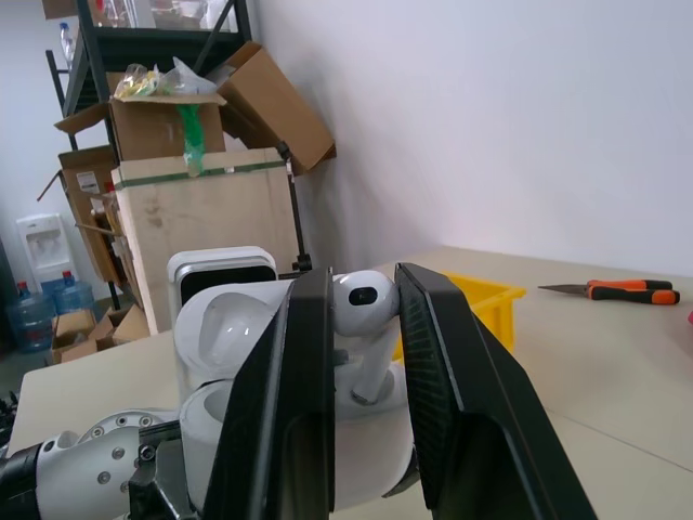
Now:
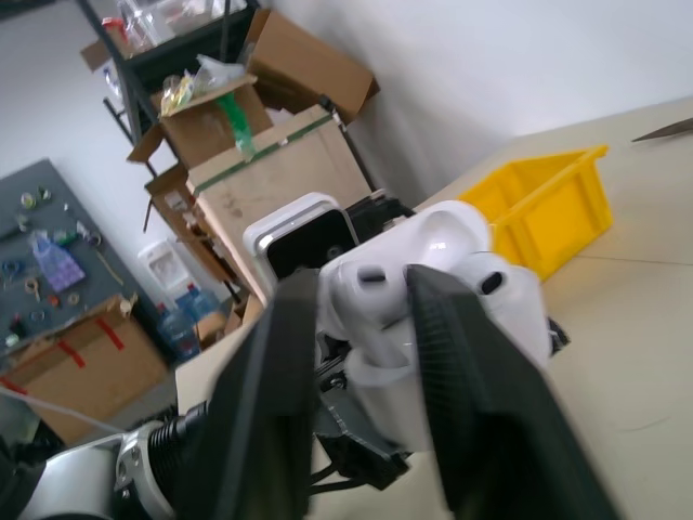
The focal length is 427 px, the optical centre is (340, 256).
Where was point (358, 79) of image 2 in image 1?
[320, 140]
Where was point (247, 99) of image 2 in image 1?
[210, 117]
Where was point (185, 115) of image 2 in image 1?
[140, 107]
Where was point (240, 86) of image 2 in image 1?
[207, 102]
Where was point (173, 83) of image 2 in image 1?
[138, 72]
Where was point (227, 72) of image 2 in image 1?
[198, 84]
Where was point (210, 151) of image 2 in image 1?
[151, 151]
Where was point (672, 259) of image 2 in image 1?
[557, 409]
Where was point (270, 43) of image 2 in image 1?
[249, 75]
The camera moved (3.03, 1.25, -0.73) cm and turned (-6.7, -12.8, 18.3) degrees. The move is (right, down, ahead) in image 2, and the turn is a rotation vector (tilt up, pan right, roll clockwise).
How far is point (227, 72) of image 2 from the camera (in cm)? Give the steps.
Match in image 1: (198, 84)
Lens distortion: small
With the camera's turn undone = (198, 84) rotated by (6.7, 12.8, -18.3) degrees = (239, 75)
Disparity in x = 239 − 227 = 12 px
Pixels from centre = 239 − 340 = -101 px
Depth = (focal length × move right − pixels from centre × move ahead) / disparity = (427 × 3.03 − (-101) × (-0.73)) / 12 = (1293.81 − 73.73) / 12 = 1220.08 / 12 = 101.7 cm
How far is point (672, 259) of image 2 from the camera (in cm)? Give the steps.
Match in image 1: (557, 409)
Lens distortion: small
With the camera's turn undone = (557, 409) rotated by (6.7, 12.8, -18.3) degrees = (722, 274)
Disparity in x = 722 − 672 = 50 px
Pixels from centre = 722 − 340 = 382 px
Depth = (focal length × move right − pixels from centre × move ahead) / disparity = (427 × 3.03 − 382 × (-0.73)) / 50 = (1293.81 − (-278.86)) / 50 = 1572.67 / 50 = 31.5 cm
